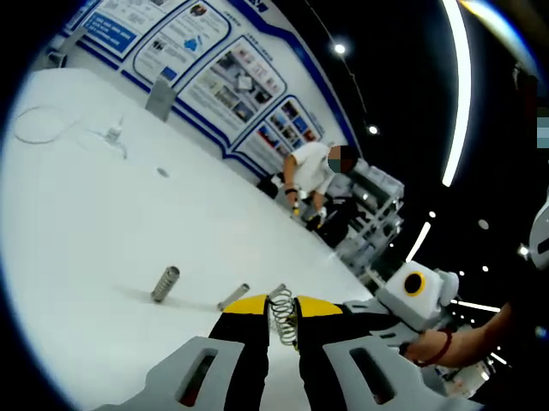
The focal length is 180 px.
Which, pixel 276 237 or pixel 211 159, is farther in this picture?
pixel 211 159

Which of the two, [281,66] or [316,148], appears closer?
[316,148]

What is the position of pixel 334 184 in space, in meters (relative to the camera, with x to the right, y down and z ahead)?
(0.887, -0.411, 2.808)

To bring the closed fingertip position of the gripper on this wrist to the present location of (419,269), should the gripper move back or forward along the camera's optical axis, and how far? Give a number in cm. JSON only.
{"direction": "forward", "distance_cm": 3.1}

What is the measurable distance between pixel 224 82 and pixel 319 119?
153.5 centimetres

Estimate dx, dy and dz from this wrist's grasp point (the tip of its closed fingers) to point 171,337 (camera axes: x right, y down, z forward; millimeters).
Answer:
(-115, 74, 12)

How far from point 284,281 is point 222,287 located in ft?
0.706

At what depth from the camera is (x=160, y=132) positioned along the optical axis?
591 mm

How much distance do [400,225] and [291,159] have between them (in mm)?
2932

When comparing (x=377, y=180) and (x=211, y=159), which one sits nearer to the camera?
(x=211, y=159)

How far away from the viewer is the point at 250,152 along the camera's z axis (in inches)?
91.80

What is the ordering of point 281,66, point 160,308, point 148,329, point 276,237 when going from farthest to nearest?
point 281,66, point 276,237, point 160,308, point 148,329

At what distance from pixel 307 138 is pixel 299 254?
2308 millimetres

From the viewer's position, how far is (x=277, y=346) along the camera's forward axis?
0.224 meters

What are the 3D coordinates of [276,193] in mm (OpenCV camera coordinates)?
(-27, -140, 1578)

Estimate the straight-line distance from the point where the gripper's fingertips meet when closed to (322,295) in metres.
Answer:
0.499

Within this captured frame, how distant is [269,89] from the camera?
6.187ft

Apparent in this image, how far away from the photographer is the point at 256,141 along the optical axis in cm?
227.7

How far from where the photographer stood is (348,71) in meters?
1.982

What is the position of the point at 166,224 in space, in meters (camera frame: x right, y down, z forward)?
(-0.194, 0.025, 0.269)

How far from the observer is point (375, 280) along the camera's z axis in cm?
476.3

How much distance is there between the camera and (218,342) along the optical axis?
5.4 centimetres

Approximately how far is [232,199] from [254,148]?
6.075ft

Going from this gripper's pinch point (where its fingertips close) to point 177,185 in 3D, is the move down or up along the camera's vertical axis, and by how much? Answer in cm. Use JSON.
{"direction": "up", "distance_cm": 12.1}

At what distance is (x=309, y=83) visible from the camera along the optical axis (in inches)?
80.28

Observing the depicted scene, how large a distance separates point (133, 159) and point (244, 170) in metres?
2.206

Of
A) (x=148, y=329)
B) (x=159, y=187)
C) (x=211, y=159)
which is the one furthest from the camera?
(x=211, y=159)
